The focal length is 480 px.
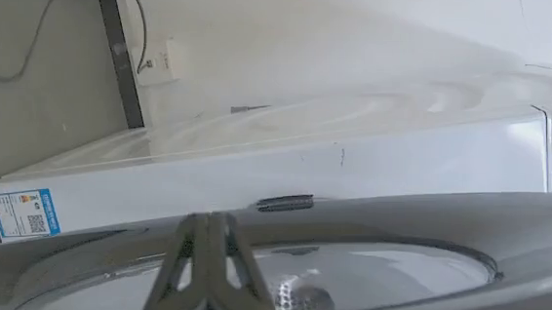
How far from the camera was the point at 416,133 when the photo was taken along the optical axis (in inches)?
23.45

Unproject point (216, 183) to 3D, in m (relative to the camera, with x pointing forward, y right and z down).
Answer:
(0.621, -0.078, 0.039)

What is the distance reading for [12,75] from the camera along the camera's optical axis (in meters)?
0.79

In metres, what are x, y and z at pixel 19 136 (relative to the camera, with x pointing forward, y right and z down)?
(0.777, -0.439, -0.032)

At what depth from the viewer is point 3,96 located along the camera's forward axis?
0.76m

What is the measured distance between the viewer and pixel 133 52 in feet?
3.94

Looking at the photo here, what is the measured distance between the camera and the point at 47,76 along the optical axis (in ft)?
2.86

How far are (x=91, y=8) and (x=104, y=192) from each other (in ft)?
1.86

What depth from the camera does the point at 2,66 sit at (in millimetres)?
766

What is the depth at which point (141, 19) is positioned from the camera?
3.948 feet

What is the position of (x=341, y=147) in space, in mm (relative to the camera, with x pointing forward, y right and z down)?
(608, 80, -7)

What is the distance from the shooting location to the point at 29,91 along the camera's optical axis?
0.82 m

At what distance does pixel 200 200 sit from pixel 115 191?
0.424ft

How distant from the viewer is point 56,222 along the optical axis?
67.3cm
